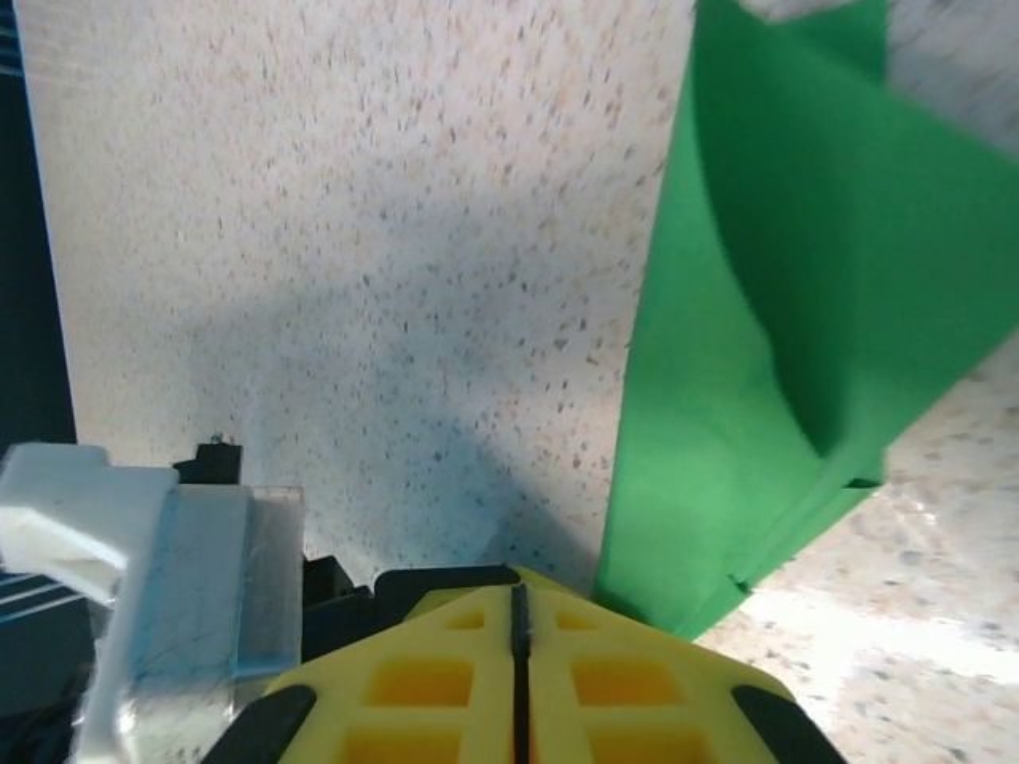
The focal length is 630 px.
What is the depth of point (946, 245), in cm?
11.0
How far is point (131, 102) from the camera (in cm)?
39.6
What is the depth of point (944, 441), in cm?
11.7
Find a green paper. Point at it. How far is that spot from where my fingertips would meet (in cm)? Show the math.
Where the fingertips would meet: pixel (521, 619), depth ≈ 9.3 cm
Green paper: pixel (833, 274), depth ≈ 12.3 cm
Forward = object depth − fingertip depth = 12.3 − 9.3 = 3.0 cm
Right of the fingertips ≈ 6.2 cm
Down from the fingertips ≈ -5.7 cm
Straight-line distance = √(forward² + right² + down²) = √(3.0² + 6.2² + (-5.7)²) = 8.9 cm
